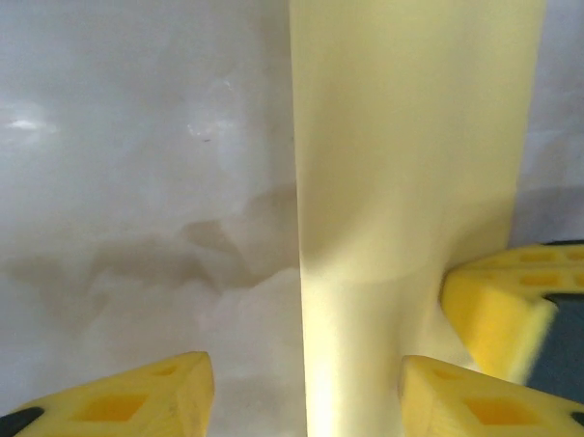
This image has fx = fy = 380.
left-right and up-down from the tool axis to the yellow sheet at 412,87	right 1.1 inches, up 2.5 inches
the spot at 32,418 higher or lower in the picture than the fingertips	lower
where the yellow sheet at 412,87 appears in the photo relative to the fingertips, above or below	above
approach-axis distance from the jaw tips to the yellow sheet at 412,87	1.6 inches
